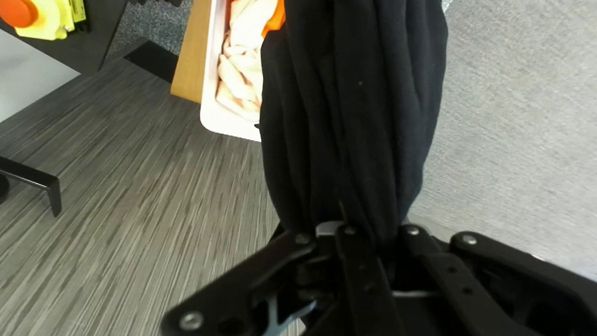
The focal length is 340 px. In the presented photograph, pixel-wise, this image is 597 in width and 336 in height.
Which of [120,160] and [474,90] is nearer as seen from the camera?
[120,160]

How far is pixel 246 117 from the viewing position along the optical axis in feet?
2.215

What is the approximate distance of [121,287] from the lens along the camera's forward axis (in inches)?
22.74

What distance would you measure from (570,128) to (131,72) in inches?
73.04

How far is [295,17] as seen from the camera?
5.13 inches

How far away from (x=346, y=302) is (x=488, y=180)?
6.244 ft

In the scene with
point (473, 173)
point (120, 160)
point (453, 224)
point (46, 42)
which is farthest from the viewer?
point (453, 224)

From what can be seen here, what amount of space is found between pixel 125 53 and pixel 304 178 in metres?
1.238

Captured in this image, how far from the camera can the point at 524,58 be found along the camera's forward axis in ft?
4.674

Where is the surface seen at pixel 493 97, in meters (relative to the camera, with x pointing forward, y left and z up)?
(1.510, -0.852, 0.320)

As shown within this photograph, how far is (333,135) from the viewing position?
0.130 meters

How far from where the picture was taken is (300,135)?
0.139m

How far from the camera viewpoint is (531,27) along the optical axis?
4.466ft

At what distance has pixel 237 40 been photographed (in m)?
0.650

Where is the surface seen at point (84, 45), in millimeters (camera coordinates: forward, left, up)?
(556, 351, 203)

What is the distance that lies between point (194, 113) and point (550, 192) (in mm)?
1804

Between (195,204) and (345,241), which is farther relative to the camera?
(195,204)

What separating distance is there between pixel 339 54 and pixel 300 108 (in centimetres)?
2.6

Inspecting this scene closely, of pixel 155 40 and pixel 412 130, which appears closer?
pixel 412 130

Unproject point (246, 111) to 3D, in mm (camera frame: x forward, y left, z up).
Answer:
(672, 107, 115)

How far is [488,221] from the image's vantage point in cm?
188.6

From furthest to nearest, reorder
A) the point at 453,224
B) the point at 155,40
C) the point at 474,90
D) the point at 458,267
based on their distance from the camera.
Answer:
the point at 453,224, the point at 474,90, the point at 155,40, the point at 458,267

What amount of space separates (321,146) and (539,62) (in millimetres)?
1693
